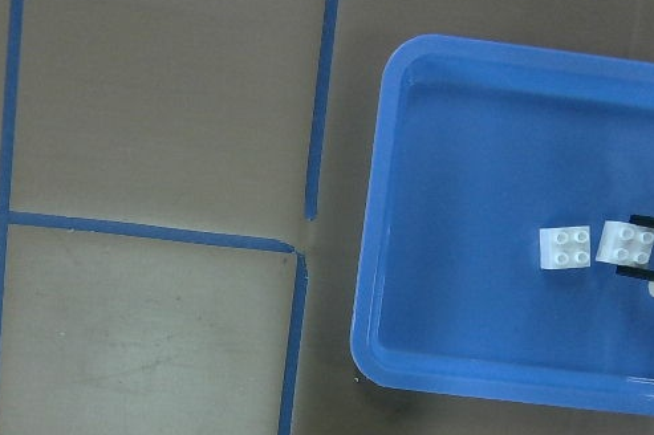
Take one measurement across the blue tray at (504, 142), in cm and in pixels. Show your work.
Real span ≈ 26.5 cm
Edge pixels: (534, 402), (573, 54)
Apparent span = √((573 − 534)² + (402 − 54)²) = 350 px
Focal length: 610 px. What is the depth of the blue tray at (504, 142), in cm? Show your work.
Depth = focal length × real span / apparent span = 610 × 26.5 / 350 = 46.2 cm
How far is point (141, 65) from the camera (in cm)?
48.4
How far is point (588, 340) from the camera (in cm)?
50.8
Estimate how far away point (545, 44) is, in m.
0.49
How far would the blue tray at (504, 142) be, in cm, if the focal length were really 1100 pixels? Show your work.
Depth = focal length × real span / apparent span = 1100 × 26.5 / 350 = 83.3 cm
